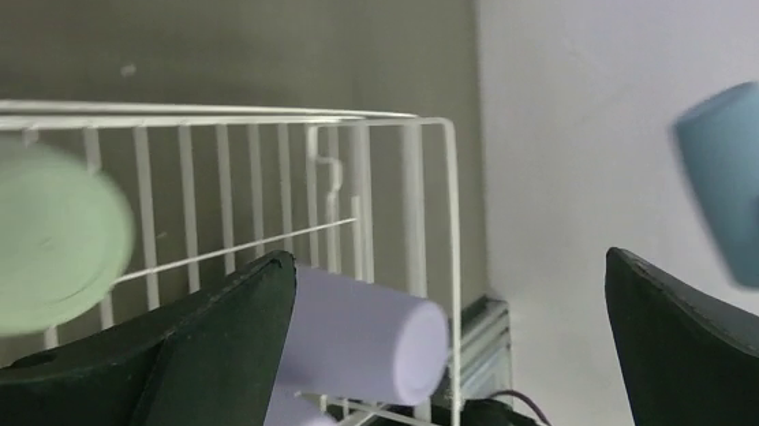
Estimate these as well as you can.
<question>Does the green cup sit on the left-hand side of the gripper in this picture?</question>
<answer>Yes</answer>
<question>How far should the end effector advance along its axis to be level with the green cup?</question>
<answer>1.1 centimeters</answer>
